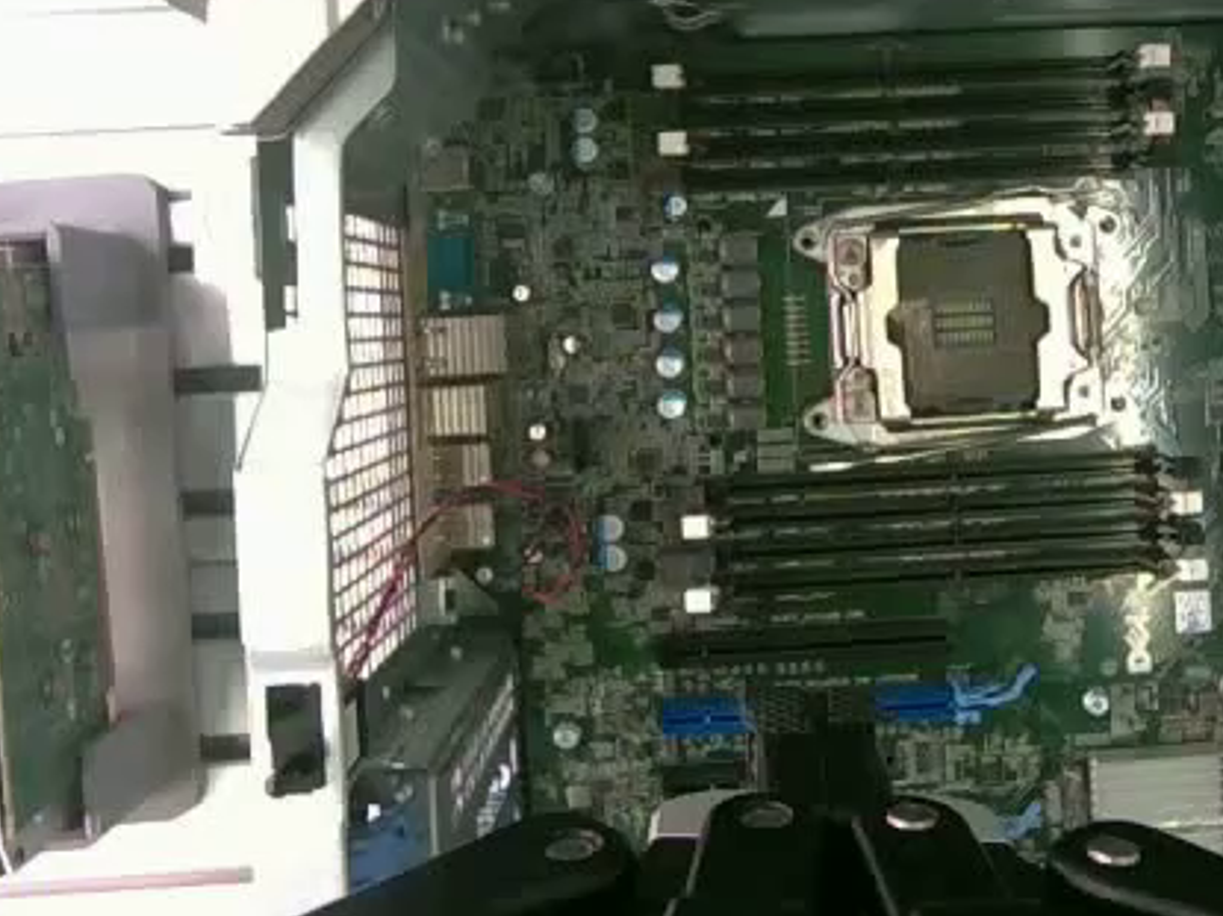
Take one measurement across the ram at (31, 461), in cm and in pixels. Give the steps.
Physical span ≈ 16.5 cm
Endpoints: (11, 241), (66, 831)
Span in pixels = √((66 − 11)² + (831 − 241)²) = 593 px
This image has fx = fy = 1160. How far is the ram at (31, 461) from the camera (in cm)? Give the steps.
Depth = focal length × physical span ÷ span in pixels = 1160 × 16.5 ÷ 593 = 32.3 cm
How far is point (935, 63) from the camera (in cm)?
36.3
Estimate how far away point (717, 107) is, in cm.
35.8
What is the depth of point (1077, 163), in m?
0.36
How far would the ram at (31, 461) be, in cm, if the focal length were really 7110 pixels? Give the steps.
Depth = focal length × physical span ÷ span in pixels = 7110 × 16.5 ÷ 593 = 197.8 cm
